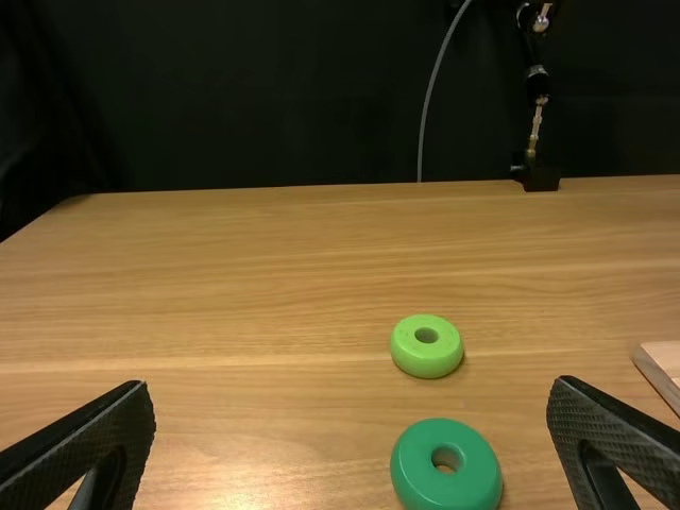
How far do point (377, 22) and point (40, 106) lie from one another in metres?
0.51

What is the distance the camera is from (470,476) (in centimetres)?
20.6

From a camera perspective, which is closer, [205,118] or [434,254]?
[434,254]

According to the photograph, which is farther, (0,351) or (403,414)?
(0,351)

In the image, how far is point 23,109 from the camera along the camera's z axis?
1.861ft

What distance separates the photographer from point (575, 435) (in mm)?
72

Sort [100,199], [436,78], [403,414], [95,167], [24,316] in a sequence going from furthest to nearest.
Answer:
[95,167]
[436,78]
[100,199]
[24,316]
[403,414]

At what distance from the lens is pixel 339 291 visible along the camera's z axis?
0.38 m

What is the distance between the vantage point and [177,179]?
28.81 inches

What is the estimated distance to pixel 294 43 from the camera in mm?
626

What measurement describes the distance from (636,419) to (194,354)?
30.4 centimetres

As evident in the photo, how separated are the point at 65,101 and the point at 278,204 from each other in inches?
15.93

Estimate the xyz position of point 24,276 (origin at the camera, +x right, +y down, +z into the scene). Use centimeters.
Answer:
(-32.9, 2.5, 42.4)

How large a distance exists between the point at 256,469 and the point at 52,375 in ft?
0.59

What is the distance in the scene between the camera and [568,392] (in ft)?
0.24

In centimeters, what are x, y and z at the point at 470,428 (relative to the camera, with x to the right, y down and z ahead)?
(7.1, 9.8, 23.1)

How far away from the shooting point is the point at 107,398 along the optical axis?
2.84 inches

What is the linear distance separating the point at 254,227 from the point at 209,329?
18.6cm

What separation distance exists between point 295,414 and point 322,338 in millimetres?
74

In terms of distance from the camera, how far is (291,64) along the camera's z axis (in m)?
0.64

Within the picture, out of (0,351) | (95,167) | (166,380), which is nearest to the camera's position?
(166,380)

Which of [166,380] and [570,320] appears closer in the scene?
[166,380]

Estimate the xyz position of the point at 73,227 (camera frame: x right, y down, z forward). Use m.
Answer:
(-0.340, -0.032, 0.519)
